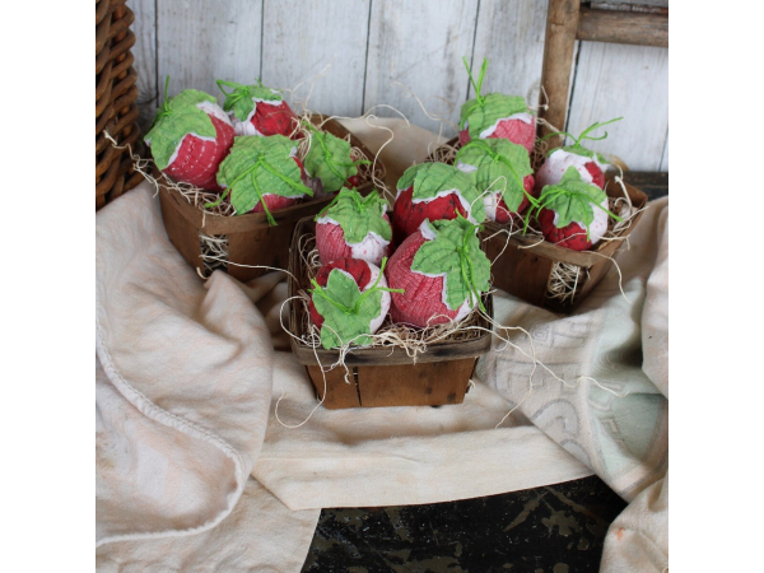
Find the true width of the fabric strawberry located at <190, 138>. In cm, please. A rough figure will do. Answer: Approx. 6 centimeters.
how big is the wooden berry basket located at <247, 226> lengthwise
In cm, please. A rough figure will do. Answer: Approx. 15 centimeters.
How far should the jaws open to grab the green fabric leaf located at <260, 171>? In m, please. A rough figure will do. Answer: Approx. 0.05 meters.
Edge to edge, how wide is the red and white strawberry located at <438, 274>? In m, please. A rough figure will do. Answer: Approx. 0.06 meters.
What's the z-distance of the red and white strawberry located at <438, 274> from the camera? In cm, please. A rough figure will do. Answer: Approx. 63 centimeters.
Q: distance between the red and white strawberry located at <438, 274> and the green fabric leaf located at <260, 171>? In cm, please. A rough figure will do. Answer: Approx. 16 centimeters.
